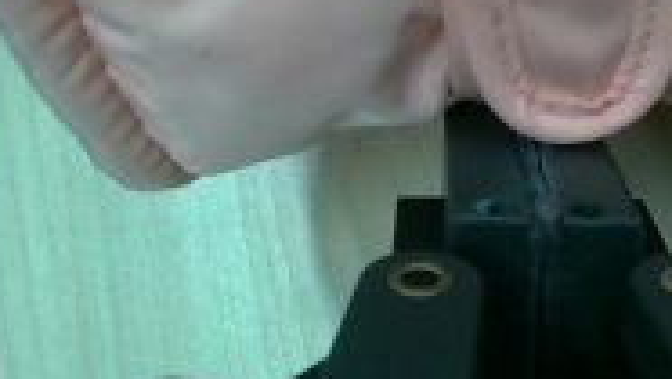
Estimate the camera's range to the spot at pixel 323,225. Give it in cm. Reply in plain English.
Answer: The distance from the camera to the spot at pixel 323,225 is 13.5 cm.
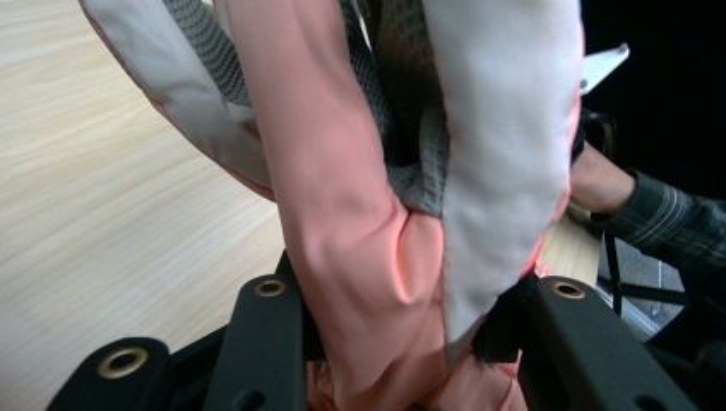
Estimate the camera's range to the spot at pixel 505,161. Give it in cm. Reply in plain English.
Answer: The distance from the camera to the spot at pixel 505,161 is 6.1 cm.
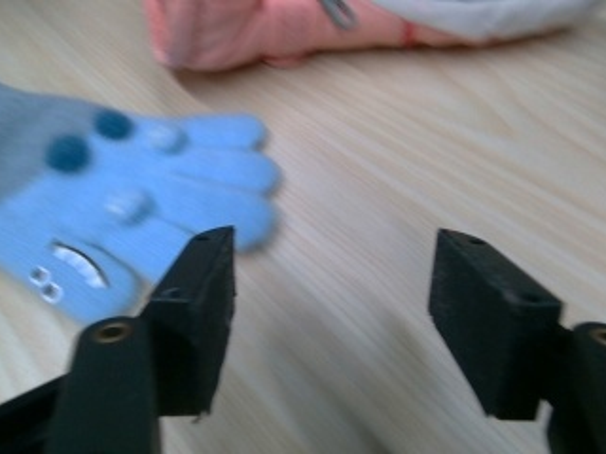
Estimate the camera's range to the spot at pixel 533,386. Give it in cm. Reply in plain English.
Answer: The distance from the camera to the spot at pixel 533,386 is 7.0 cm.
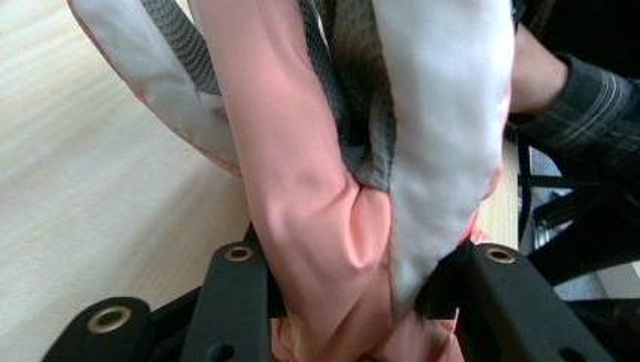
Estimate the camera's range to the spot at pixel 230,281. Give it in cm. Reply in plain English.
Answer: The distance from the camera to the spot at pixel 230,281 is 6.4 cm.
